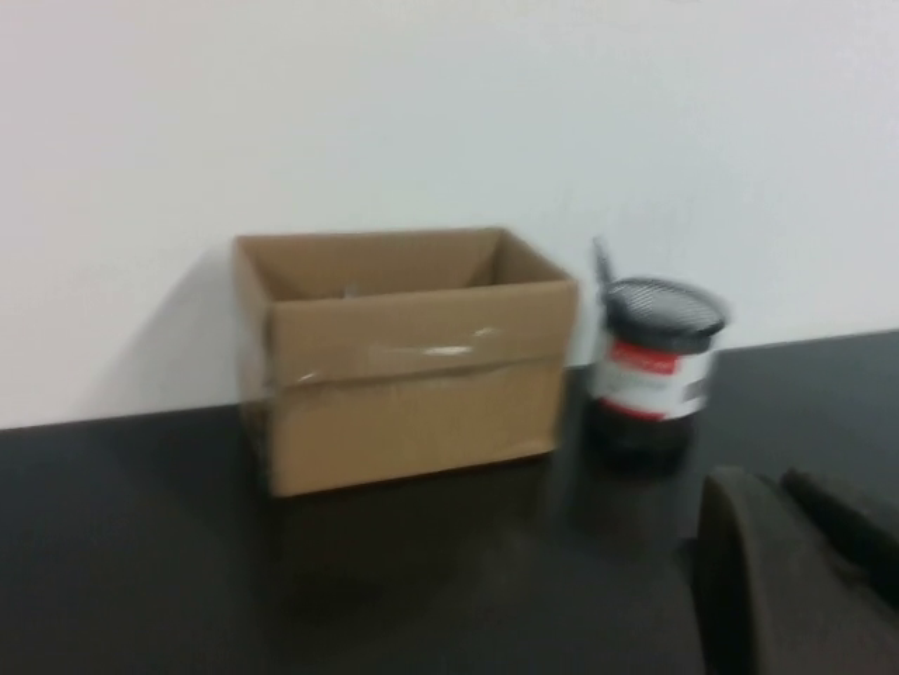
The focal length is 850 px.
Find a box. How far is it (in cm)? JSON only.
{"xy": [403, 352], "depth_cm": 50.2}
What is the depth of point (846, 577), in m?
0.087
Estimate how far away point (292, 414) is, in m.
0.504
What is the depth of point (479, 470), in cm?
57.5
